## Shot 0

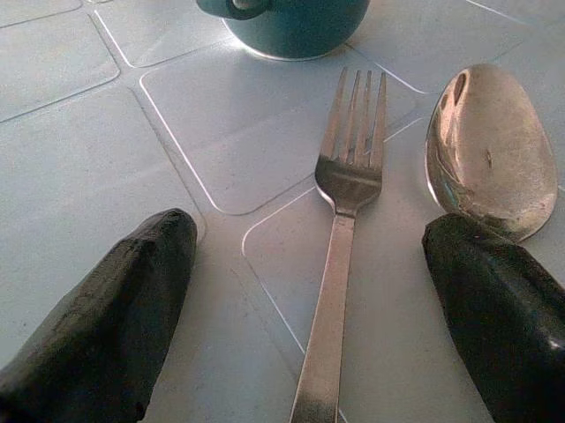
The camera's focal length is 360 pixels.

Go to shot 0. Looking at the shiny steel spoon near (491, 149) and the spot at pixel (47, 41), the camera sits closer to the shiny steel spoon near (491, 149).
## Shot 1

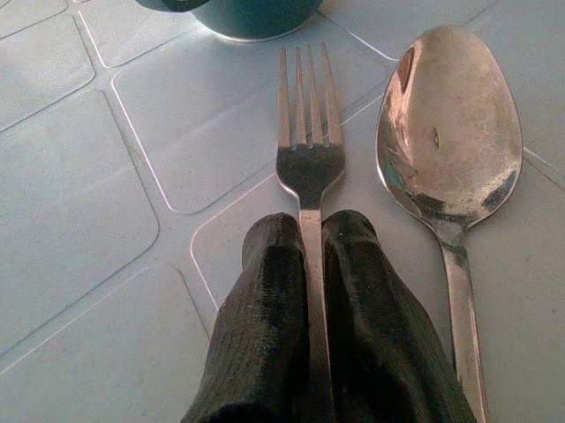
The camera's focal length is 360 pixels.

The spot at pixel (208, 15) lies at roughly 0.154m from the camera.
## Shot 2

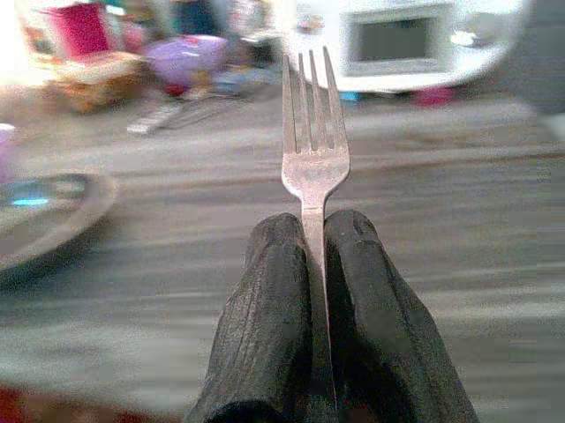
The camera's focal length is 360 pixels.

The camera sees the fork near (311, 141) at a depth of 0.124m.
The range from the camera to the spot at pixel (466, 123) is 0.362m.
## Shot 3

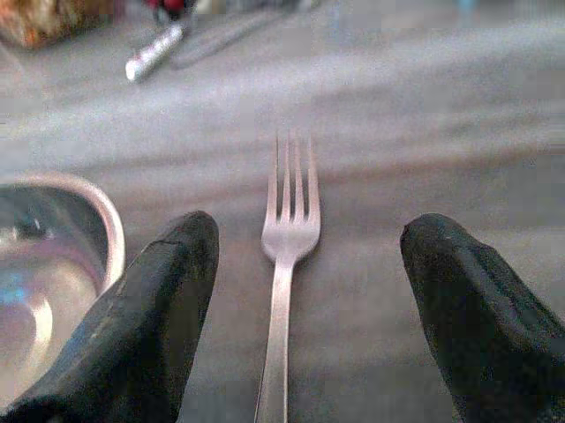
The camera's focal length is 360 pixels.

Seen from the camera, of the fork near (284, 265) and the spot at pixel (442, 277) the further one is the fork near (284, 265).
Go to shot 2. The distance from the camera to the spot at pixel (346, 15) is 0.448m.
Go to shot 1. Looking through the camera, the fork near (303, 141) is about 0.124m away.
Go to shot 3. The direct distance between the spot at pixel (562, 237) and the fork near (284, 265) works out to 0.093m.
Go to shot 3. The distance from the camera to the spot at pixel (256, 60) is 0.265m.
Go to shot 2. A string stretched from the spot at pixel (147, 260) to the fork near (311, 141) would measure 0.163m.
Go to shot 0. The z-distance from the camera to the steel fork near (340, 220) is 0.107m.
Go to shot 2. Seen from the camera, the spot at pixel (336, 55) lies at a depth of 0.447m.
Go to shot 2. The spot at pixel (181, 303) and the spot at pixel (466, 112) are 0.355m apart.
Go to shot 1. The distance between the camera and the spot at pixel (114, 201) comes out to 0.123m.
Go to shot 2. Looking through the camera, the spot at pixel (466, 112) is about 0.388m away.
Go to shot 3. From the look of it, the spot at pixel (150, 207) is 0.165m from the camera.
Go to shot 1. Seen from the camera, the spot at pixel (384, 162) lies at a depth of 0.111m.
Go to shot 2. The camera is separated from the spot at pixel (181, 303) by 0.203m.
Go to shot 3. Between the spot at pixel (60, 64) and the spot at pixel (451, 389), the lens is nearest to the spot at pixel (451, 389).
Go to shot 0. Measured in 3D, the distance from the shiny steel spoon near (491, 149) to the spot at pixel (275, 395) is 0.092m.
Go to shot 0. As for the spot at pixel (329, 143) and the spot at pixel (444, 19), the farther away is the spot at pixel (444, 19).
